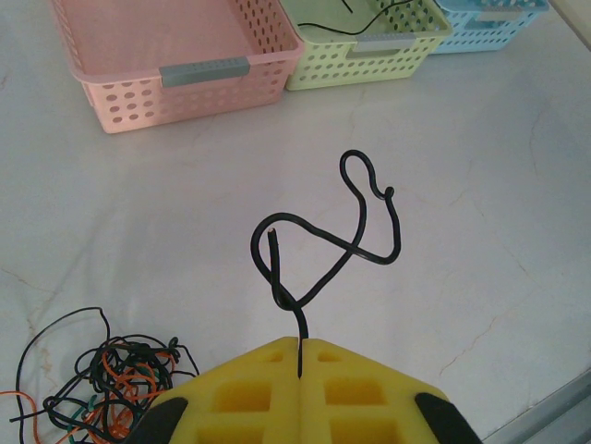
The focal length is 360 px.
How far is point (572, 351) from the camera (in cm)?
38.8
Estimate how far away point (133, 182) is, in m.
0.343
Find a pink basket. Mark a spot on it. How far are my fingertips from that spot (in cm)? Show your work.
Where the fingertips would meet: at (302, 356), depth ≈ 9.4 cm
Pink basket: at (189, 69), depth ≈ 30.8 cm
Ahead = object depth - fingertip depth = 30.8 - 9.4 = 21.4 cm
Right of the fingertips ≈ -9.2 cm
Down from the fingertips ≈ -16.4 cm
Total distance = sqrt(ahead^2 + right^2 + down^2) = sqrt(21.4^2 + (-9.2)^2 + (-16.4)^2) = 28.5 cm
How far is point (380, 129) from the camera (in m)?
0.449
